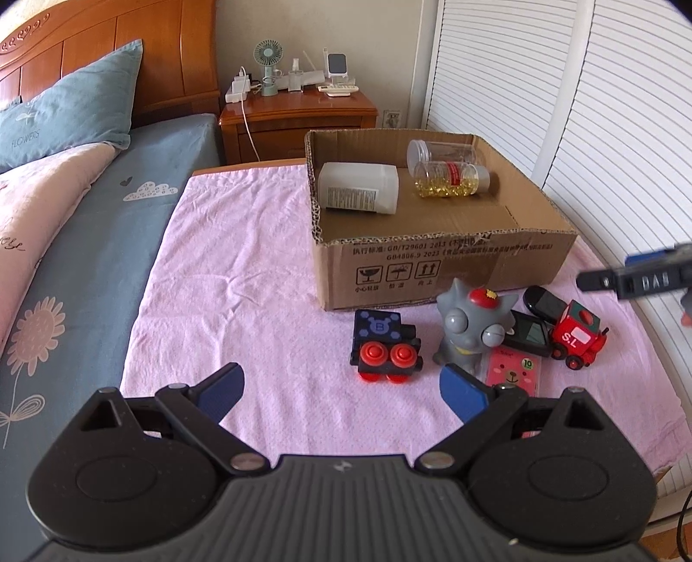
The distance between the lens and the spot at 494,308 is 200 mm.
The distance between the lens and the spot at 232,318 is 267 mm.
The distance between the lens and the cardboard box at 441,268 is 252 mm.
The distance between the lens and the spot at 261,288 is 292 mm.
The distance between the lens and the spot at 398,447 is 201 mm.
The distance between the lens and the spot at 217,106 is 891 mm.
